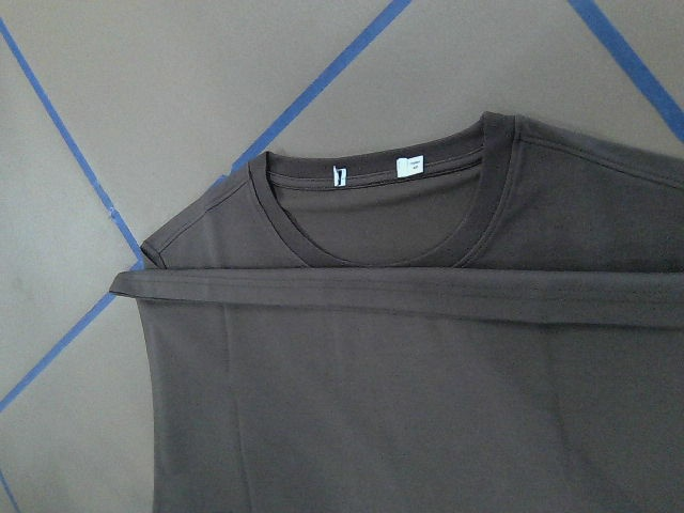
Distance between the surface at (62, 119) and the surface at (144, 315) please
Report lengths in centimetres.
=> 21.1 centimetres.
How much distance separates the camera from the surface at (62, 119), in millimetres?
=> 485 millimetres.
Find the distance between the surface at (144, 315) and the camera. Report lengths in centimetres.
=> 46.9 centimetres.
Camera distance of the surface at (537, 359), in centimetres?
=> 32.1 centimetres.
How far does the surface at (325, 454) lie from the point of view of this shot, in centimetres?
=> 39.9 centimetres.
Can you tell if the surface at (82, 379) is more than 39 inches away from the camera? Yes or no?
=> No.
